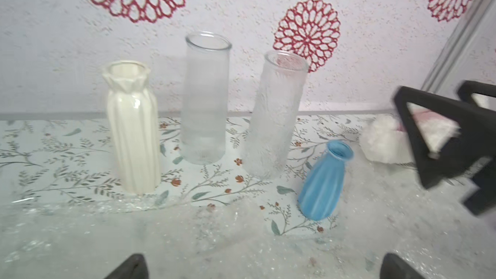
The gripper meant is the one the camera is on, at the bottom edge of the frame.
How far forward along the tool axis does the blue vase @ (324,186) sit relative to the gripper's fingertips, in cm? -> The blue vase @ (324,186) is 21.9 cm ahead.
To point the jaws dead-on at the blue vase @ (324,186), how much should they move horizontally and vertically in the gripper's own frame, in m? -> To line the gripper up with the blue vase @ (324,186) in its own frame, it should move 0.082 m right and 0.146 m down.
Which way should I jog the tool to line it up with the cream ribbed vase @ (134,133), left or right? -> Left, judging by the image.
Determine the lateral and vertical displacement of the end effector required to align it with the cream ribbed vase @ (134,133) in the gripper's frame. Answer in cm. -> Aligning the claw with the cream ribbed vase @ (134,133) in the end effector's frame takes 16.2 cm left and 5.5 cm down.
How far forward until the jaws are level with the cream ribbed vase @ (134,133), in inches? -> About 8.0 in along the axis.
